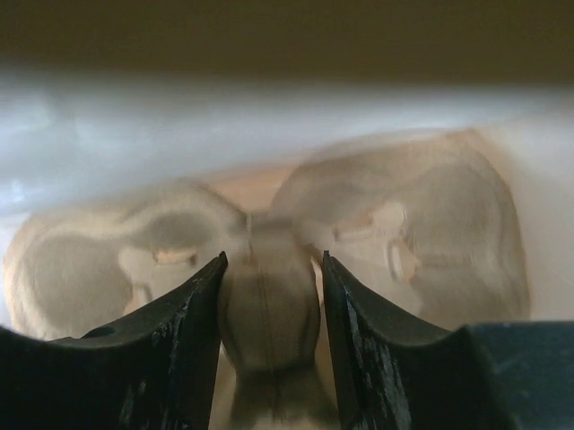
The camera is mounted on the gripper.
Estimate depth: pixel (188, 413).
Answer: 0.089 metres
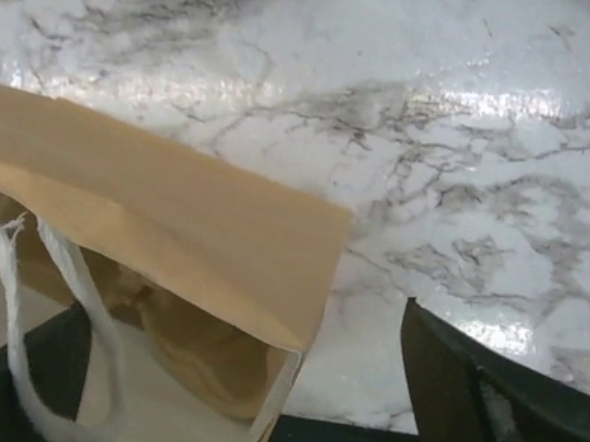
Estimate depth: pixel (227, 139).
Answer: 0.380 metres
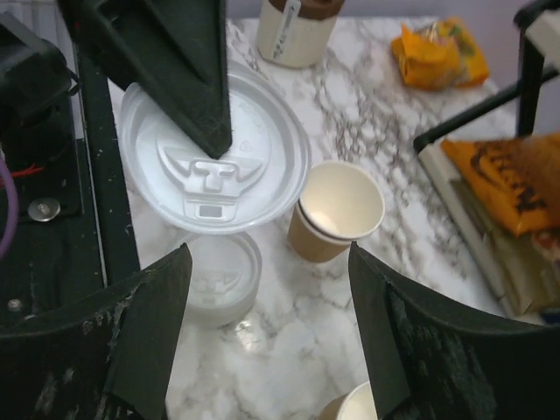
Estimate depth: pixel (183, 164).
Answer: 0.155 metres
